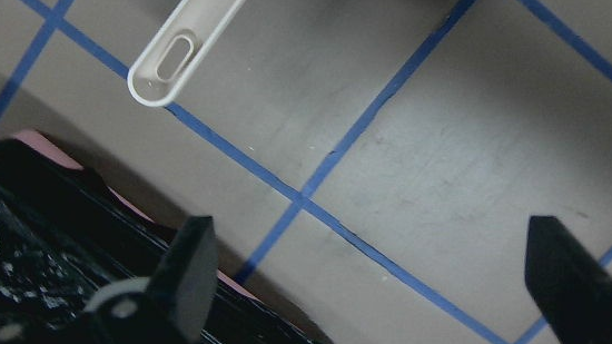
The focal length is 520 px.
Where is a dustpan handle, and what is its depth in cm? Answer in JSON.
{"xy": [207, 8], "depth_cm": 31.9}
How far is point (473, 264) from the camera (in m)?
0.44
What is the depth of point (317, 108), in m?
0.41
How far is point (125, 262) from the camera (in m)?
0.37
